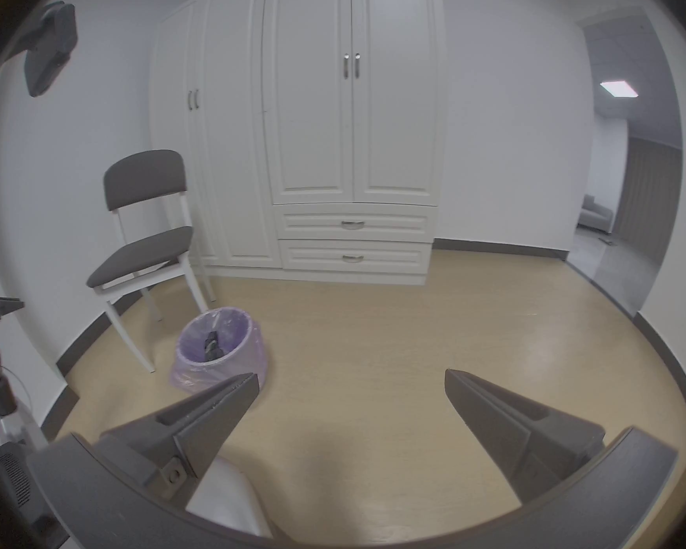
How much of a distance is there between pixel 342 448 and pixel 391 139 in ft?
3.587

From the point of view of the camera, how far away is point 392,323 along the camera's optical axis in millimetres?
859

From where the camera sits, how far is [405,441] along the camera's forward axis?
444 millimetres

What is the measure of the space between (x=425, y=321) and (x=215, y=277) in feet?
4.267

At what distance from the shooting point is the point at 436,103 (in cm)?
63.7

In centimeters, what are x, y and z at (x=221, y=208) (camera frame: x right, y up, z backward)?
(-66.4, 35.9, -98.7)

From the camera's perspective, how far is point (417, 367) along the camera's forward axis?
2.152ft

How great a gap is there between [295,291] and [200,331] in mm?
580

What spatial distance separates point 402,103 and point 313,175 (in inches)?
19.50

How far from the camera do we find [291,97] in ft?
2.262

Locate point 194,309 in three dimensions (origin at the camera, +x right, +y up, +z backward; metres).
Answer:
(-0.803, -0.191, -0.945)

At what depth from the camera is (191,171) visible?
2.906ft

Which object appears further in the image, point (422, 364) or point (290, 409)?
point (422, 364)

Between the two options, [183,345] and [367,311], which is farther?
[367,311]

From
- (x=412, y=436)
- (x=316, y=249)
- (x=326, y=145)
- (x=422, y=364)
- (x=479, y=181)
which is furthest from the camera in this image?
(x=479, y=181)

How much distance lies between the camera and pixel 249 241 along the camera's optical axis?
3.523ft

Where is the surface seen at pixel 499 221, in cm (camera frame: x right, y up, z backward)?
(125.0, 42.3, -133.8)

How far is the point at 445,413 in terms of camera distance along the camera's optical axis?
0.498 meters

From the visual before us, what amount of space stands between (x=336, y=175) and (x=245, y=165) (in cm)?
45.4

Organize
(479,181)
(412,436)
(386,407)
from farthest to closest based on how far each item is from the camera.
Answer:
(479,181) > (386,407) > (412,436)

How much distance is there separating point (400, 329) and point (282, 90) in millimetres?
1152

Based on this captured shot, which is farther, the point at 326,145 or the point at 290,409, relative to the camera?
the point at 326,145

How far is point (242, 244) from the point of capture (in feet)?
3.570
